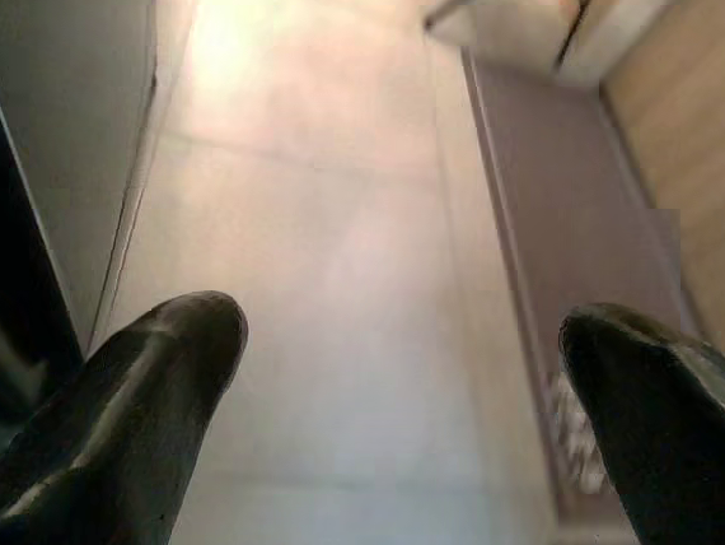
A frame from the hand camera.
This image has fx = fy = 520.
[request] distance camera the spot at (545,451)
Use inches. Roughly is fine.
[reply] The depth is 34 in.
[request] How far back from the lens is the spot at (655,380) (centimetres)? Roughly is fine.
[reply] Close to 8 cm.
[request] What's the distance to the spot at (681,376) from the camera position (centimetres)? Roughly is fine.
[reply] Approximately 7 cm.
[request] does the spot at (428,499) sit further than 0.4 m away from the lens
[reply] Yep
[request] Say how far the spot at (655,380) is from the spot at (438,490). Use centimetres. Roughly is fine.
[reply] roughly 77 cm
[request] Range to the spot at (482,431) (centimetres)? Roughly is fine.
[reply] 84 cm from the camera.
